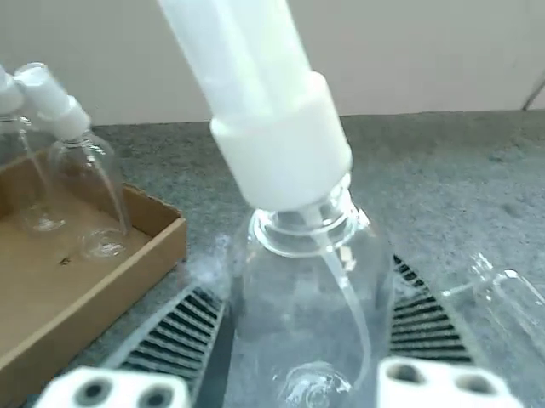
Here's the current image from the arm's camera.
Do you think point (445,162) or point (375,120) is closer to the camera? point (445,162)
